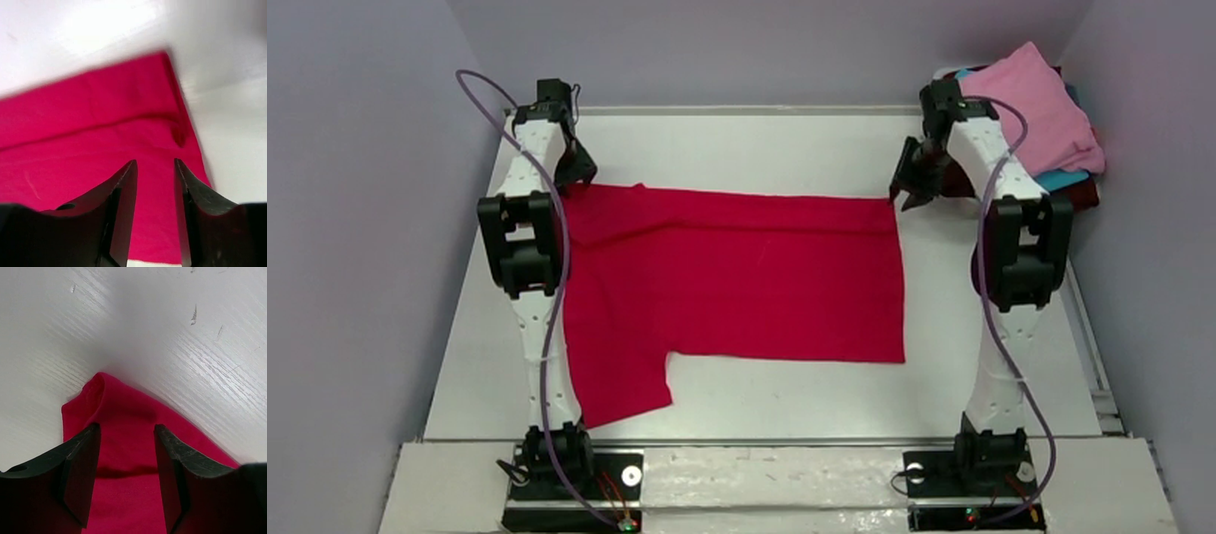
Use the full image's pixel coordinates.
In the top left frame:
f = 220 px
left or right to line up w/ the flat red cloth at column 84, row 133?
Left, judging by the image.

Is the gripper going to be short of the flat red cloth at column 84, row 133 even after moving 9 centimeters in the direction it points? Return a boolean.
false

